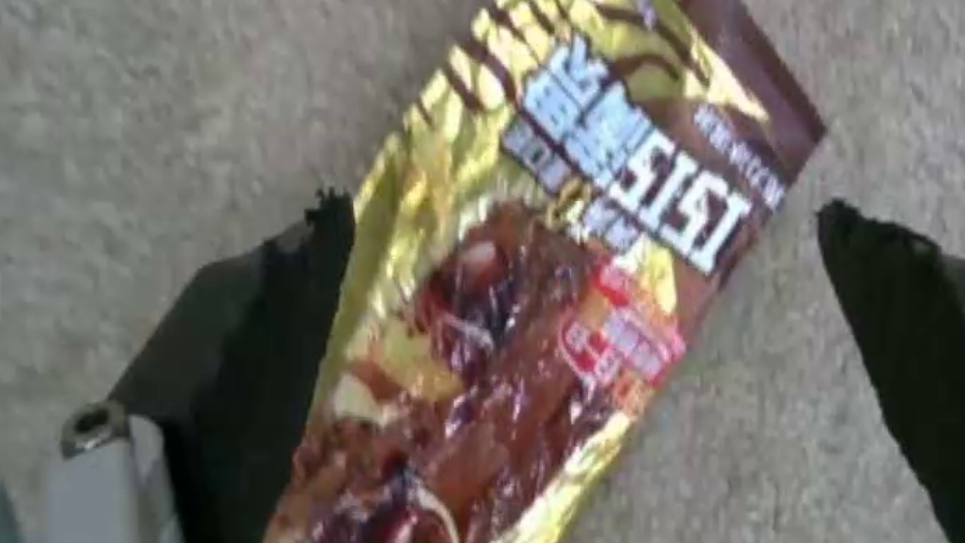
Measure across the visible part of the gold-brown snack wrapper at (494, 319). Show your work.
Real size ≈ 6.7 cm
Edge pixels: (358, 230), (642, 415)
Size in pixels = √((642 − 358)² + (415 − 230)²) = 339 px
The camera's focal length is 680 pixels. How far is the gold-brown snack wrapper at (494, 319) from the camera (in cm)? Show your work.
Depth = focal length × real size ÷ size in pixels = 680 × 6.7 ÷ 339 = 13.4 cm
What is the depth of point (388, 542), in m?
0.131
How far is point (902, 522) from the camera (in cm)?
17.6
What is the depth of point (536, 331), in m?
0.140
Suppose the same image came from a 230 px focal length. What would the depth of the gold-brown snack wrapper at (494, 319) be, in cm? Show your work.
Depth = focal length × real size ÷ size in pixels = 230 × 6.7 ÷ 339 = 4.5 cm
